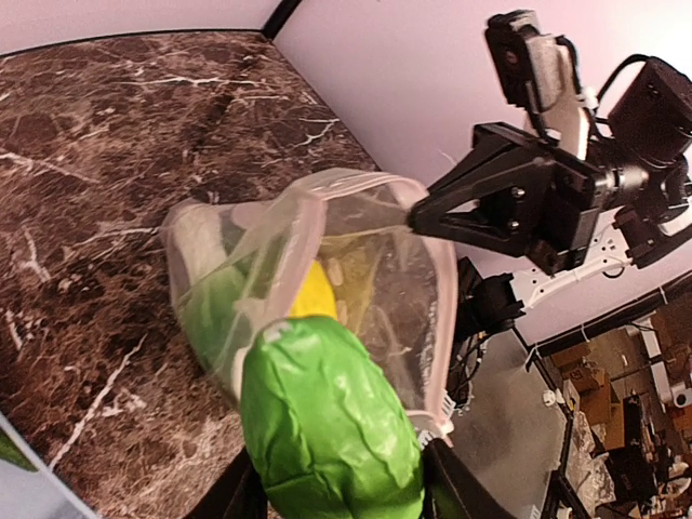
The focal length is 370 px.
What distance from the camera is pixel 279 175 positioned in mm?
554

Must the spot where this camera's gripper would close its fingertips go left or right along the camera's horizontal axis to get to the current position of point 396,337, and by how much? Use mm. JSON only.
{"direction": "right", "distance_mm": 39}

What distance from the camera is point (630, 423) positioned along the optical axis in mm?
2439

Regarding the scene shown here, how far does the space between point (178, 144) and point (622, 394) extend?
460.5cm

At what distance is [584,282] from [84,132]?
0.923 m

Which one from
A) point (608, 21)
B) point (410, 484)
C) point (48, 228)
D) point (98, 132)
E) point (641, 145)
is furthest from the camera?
point (608, 21)

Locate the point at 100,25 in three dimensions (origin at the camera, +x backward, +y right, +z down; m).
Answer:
(-0.445, -0.396, -0.394)

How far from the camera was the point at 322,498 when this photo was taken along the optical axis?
0.065m

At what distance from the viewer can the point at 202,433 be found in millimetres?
321

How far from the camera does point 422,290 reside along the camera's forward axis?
238 mm

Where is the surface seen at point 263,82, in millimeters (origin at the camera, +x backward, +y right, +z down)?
(-643, -140, -339)

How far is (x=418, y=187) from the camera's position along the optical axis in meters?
0.197

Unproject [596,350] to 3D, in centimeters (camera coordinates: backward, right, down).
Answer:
(-295.2, 254.7, 88.3)

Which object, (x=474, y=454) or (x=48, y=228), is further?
(x=474, y=454)

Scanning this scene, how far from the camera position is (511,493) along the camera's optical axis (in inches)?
21.42

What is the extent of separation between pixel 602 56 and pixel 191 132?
2.319 feet

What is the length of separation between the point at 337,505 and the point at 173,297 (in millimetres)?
335

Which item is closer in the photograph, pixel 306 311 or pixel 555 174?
pixel 555 174

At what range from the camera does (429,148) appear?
738 millimetres

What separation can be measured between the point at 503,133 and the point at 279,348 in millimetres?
206

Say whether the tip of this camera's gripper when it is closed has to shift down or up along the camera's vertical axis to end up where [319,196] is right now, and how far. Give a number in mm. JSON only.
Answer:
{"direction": "up", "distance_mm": 82}

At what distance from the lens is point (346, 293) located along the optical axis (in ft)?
1.036

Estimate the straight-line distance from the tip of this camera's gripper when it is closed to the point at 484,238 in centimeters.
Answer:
15.6

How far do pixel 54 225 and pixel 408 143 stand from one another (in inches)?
26.37

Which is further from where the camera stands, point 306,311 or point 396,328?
point 306,311

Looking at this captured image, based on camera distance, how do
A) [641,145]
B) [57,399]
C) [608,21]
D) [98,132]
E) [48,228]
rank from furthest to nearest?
[608,21], [98,132], [48,228], [57,399], [641,145]

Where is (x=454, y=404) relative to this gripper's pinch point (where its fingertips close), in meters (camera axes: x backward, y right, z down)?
(-0.464, 0.191, 0.182)
